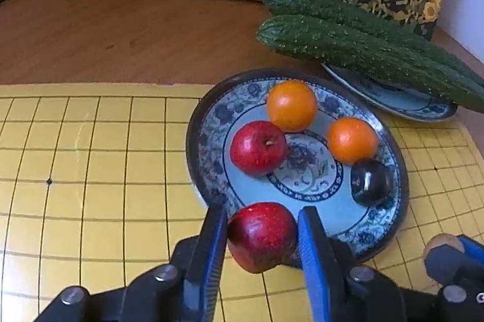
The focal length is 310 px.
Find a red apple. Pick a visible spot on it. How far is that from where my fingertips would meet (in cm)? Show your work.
Where the fingertips would meet: pixel (258, 214), depth ≈ 13.1 cm
Red apple: pixel (258, 147), depth ≈ 16.5 cm
Ahead = object depth − fingertip depth = 16.5 − 13.1 = 3.4 cm
Right of the fingertips ≈ 0.0 cm
Down from the fingertips ≈ -2.8 cm
Straight-line distance = √(ahead² + right² + down²) = √(3.4² + 0.0² + (-2.8)²) = 4.4 cm
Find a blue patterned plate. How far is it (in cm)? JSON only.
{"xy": [211, 112], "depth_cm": 19.8}
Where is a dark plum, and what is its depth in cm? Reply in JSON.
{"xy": [371, 182], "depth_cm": 17.6}
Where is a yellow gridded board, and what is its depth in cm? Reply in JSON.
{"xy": [69, 172], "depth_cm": 15.7}
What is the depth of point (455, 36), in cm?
46.3
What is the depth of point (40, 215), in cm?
13.6
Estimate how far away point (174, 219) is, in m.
0.159
